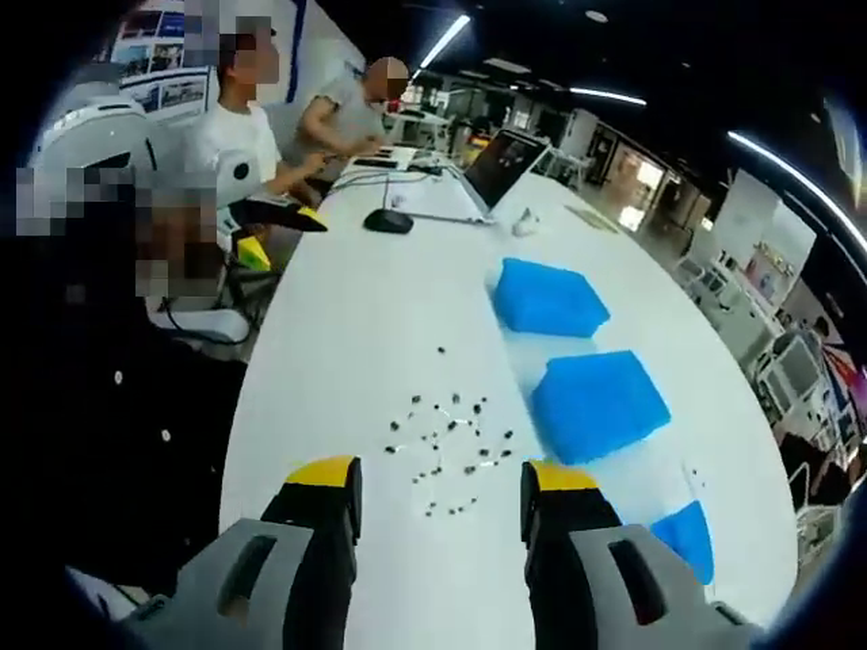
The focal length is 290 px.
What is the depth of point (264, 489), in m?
0.189
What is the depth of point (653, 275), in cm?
75.0
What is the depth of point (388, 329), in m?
0.357
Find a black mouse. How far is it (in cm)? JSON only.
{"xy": [384, 220], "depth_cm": 52.8}
